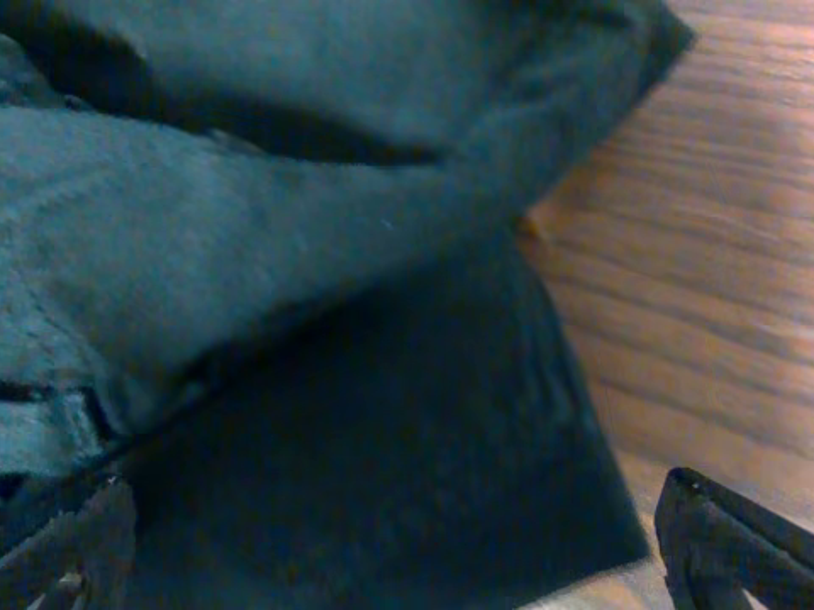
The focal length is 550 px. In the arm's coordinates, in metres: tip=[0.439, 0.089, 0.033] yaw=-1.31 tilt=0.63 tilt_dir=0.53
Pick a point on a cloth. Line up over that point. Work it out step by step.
Cloth: at (404, 116)
Going straight down, the gripper lands at: (409, 471)
Gap right in the image ≈ -0.001 m
Gap up in the image ≈ 0.092 m
Image right, in the arm's axes = (cos(yaw), sin(yaw)) = (cos(-1.31), sin(-1.31)) = (0.258, -0.966)
Image up, in the arm's axes = (-sin(yaw), cos(yaw)) = (0.966, 0.258)
Move = gap right * image right + gap up * image up = -0.001 * (0.258, -0.966) + 0.092 * (0.966, 0.258) = (0.089, 0.025) m
New position = tip + move = (0.439, 0.089) + (0.089, 0.025) = (0.528, 0.114) m
Distance to move = sqrt(0.089^2 + 0.025^2) = 0.092 m
Lined up already (within 0.02 m)? 0.092 >= 0.02, so no
